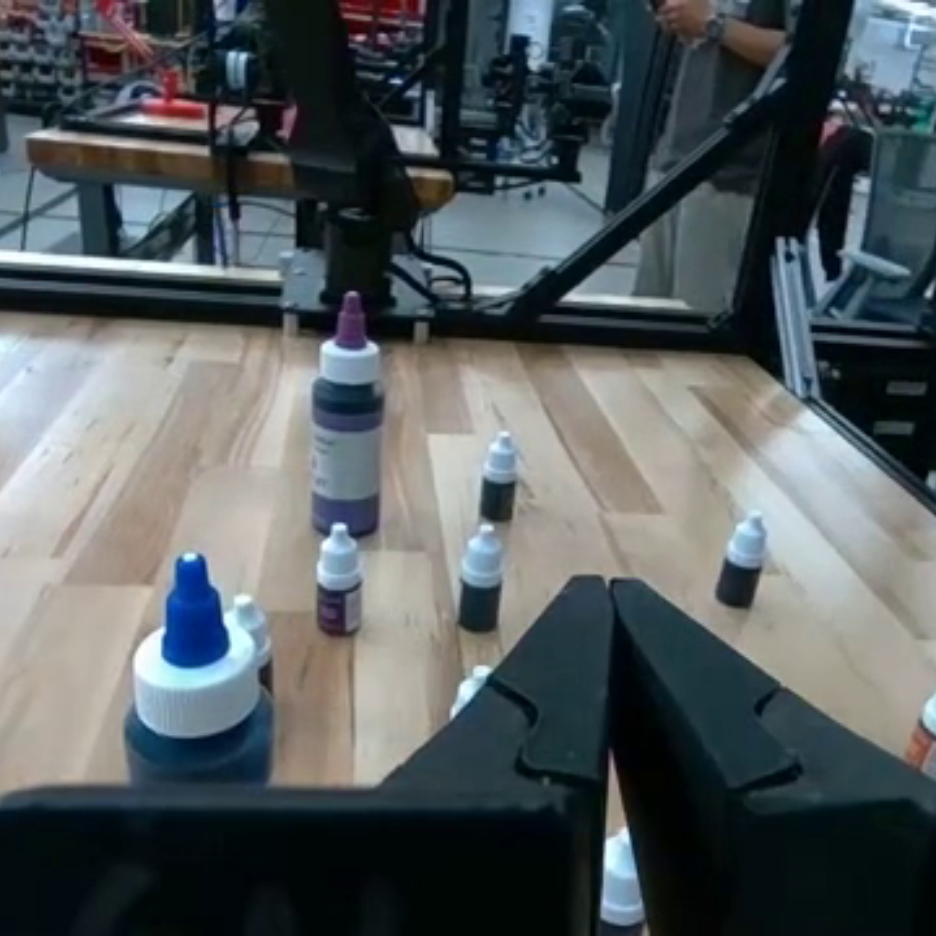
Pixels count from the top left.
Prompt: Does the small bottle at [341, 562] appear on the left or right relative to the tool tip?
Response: Left.

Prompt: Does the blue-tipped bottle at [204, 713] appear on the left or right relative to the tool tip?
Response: Left.

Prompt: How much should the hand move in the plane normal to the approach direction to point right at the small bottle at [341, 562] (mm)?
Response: 94 millimetres left, then 96 millimetres down.

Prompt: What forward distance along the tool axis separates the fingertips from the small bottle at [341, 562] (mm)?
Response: 218 millimetres.

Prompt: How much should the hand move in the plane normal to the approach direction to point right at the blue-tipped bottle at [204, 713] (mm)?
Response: 88 millimetres left, then 61 millimetres down.

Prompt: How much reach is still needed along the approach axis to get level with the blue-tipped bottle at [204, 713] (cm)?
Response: 6.4 centimetres.

